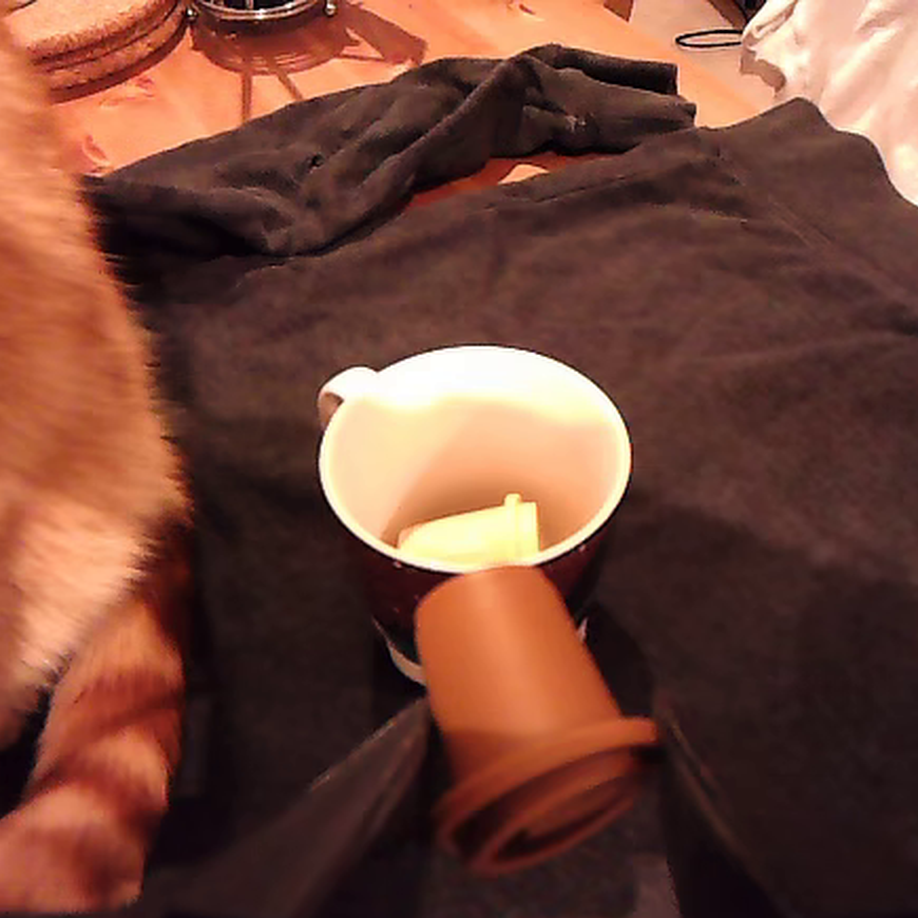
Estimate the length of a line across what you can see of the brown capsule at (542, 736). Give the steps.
Actual size ≈ 3.9 cm
Opposite edges: (524, 566), (556, 854)
Size in the image = √((556 − 524)² + (854 − 566)²) = 290 px
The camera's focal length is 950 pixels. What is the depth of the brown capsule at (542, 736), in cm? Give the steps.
Distance from the camera = focal length × actual size ÷ size in the image = 950 × 3.9 ÷ 290 = 12.8 cm
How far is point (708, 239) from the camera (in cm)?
43.1
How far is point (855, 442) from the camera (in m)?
0.352
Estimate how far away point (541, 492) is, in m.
0.291
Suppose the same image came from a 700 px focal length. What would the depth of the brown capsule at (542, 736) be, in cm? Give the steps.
Distance from the camera = focal length × actual size ÷ size in the image = 700 × 3.9 ÷ 290 = 9.4 cm
